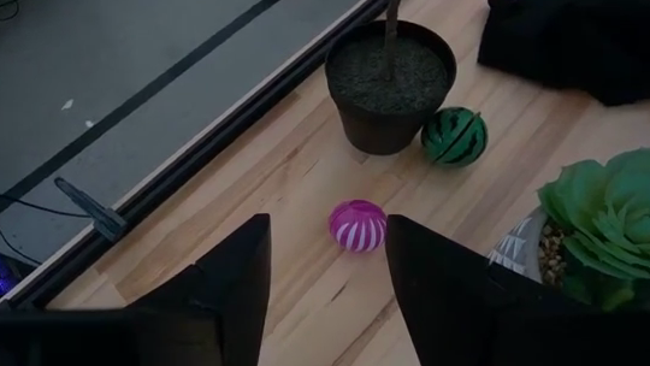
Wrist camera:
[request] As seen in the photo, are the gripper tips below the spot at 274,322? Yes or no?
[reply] No
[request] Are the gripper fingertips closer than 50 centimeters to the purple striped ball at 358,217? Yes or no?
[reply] Yes
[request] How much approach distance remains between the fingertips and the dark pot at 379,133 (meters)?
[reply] Around 0.268 meters
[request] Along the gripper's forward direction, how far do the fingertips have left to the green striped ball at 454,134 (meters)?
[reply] Around 0.263 meters
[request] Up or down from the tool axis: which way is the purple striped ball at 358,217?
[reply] Down
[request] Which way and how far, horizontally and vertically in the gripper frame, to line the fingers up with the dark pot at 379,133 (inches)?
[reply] 2.7 inches right / 1.6 inches down
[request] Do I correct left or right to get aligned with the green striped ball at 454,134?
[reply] Right
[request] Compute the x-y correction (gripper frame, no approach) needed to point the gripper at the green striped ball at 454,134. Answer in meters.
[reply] 0.140 meters right / 0.040 meters down
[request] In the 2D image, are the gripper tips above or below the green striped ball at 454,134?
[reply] Below
